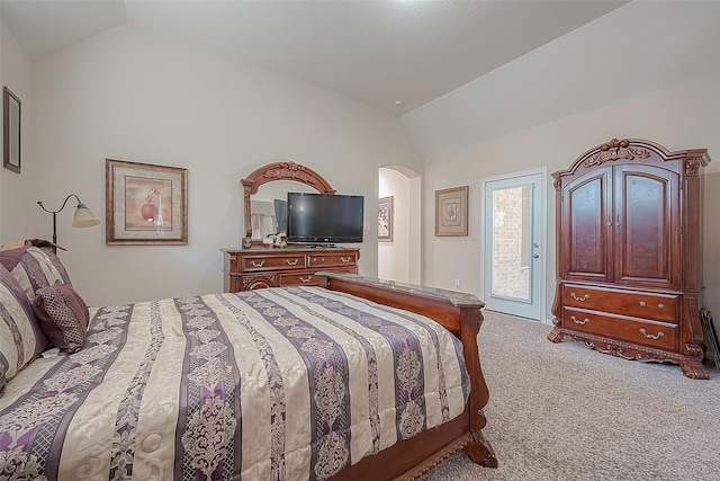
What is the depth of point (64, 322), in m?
1.182
